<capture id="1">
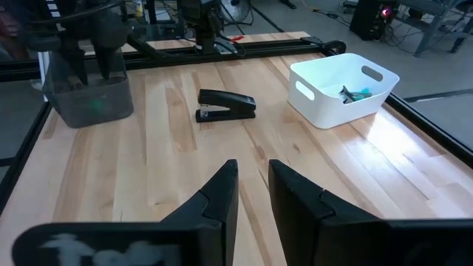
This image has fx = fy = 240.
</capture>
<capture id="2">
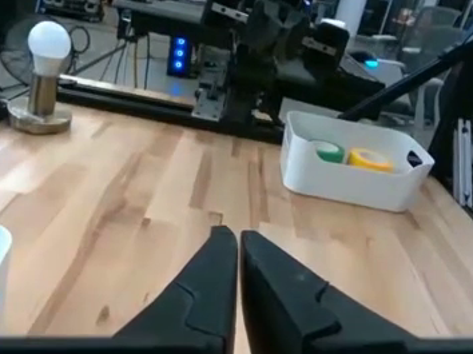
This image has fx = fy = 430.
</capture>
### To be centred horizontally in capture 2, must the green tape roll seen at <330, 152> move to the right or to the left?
Left.

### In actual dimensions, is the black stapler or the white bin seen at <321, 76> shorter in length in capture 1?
The black stapler.

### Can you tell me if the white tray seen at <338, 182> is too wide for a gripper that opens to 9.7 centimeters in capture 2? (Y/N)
Y.

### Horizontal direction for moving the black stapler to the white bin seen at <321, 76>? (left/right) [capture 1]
Right.

